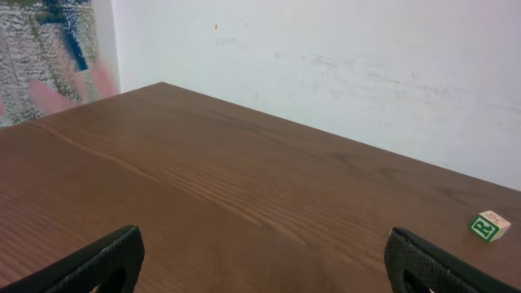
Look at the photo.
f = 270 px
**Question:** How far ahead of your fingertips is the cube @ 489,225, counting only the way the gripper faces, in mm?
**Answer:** 215 mm.

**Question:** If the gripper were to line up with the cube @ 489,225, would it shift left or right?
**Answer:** Right.

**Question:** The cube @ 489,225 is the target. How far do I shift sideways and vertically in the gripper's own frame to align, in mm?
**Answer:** 323 mm to the right, 192 mm down.

